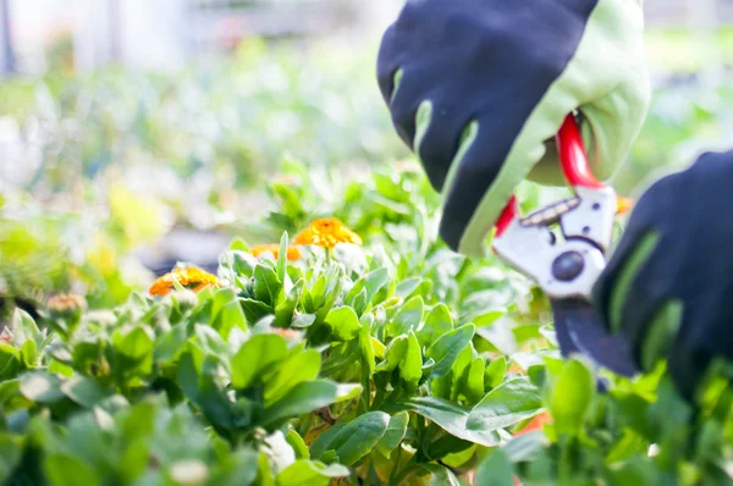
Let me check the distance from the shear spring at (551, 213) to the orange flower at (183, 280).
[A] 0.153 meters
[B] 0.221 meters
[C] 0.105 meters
[B] 0.221 meters
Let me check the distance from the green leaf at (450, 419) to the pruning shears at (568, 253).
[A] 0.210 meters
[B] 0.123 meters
[B] 0.123 meters
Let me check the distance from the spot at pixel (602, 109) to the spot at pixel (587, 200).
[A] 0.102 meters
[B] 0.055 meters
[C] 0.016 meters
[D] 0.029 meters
[B] 0.055 meters
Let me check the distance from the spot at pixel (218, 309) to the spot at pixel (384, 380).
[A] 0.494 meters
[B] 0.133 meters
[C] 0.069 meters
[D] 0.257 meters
[B] 0.133 meters
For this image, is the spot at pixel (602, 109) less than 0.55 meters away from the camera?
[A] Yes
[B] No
[B] No
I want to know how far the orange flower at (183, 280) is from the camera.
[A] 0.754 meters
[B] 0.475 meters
[A] 0.754 meters
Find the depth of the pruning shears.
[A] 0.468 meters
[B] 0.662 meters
[B] 0.662 meters
